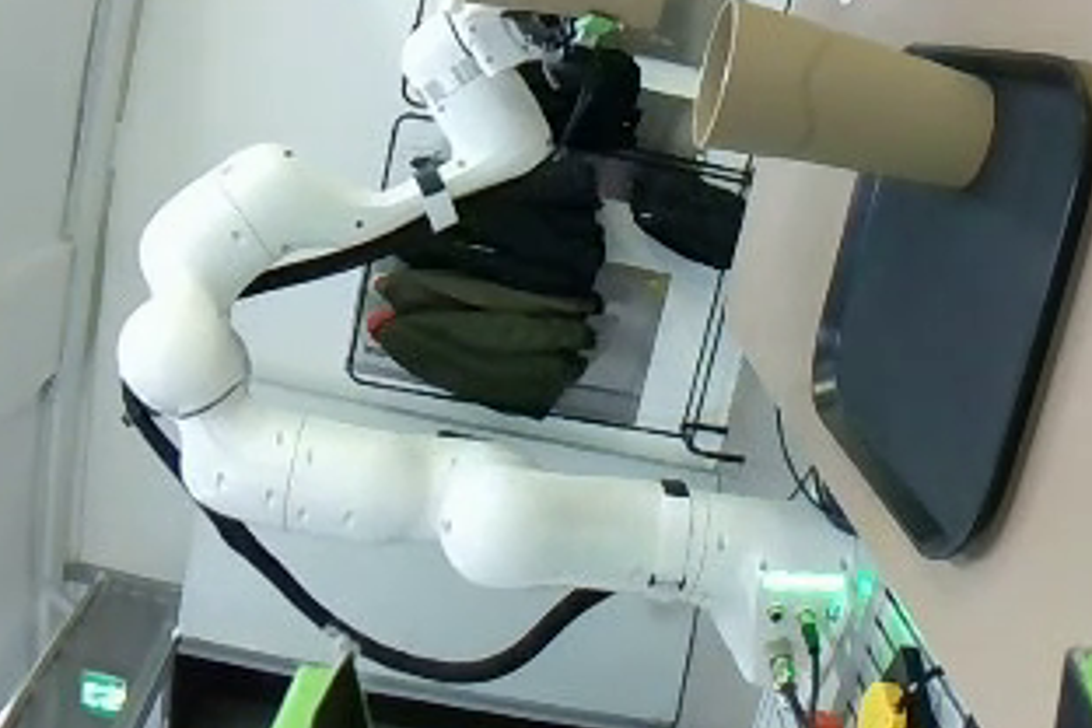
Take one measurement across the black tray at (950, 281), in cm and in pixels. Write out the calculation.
Physical span ≈ 26.7 cm
Opposite edges: (883, 502), (1019, 53)
Apparent span = √((1019 − 883)² + (502 − 53)²) = 469 px
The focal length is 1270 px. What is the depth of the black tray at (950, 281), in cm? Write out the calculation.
Depth = focal length × physical span ÷ apparent span = 1270 × 26.7 ÷ 469 = 72.3 cm
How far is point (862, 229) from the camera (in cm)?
89.6
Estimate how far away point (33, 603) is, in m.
4.31
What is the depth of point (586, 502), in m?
1.12
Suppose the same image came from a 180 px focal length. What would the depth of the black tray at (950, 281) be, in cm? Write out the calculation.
Depth = focal length × physical span ÷ apparent span = 180 × 26.7 ÷ 469 = 10.2 cm
